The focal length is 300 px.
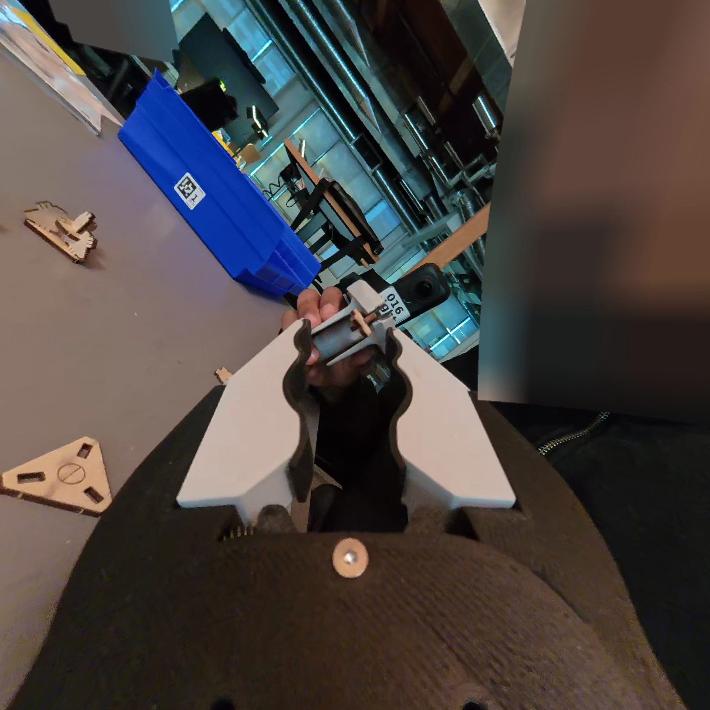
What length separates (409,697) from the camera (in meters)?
0.037

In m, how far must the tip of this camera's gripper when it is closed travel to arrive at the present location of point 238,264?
0.318

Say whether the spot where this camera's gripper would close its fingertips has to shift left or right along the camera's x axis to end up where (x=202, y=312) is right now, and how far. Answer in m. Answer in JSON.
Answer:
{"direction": "left", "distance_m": 0.137}

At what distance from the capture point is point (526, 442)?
2.99 inches

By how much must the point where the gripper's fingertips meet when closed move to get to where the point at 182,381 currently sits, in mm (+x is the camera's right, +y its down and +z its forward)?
(-105, 31, 28)

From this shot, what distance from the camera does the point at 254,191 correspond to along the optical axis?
0.386 meters

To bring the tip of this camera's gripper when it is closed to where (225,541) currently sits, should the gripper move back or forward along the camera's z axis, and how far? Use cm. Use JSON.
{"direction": "back", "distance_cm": 9.8}

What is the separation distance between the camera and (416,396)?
0.297ft

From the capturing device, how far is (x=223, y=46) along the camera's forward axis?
4.780m

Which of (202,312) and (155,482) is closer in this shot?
(155,482)

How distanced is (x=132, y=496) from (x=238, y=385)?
3.9 cm

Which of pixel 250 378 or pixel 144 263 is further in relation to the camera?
pixel 144 263

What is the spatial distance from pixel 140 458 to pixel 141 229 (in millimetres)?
249

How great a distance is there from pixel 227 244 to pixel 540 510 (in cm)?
44.3

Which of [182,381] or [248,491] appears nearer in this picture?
[248,491]

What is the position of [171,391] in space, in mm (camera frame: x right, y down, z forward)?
(-104, 21, 169)

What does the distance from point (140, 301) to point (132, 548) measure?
0.637 ft

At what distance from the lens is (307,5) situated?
4.116 m

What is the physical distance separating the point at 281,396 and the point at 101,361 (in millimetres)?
115

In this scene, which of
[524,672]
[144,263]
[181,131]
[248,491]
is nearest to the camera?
[524,672]

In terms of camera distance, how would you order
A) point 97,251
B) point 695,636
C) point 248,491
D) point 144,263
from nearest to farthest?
point 248,491 → point 695,636 → point 97,251 → point 144,263

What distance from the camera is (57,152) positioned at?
0.247m

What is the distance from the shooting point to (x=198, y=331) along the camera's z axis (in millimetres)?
238

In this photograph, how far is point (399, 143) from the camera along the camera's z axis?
471.9cm

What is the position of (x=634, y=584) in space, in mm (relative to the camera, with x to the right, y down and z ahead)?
(132, 109, 141)

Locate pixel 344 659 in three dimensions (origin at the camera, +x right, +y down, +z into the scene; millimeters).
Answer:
(-1, 41, 40)
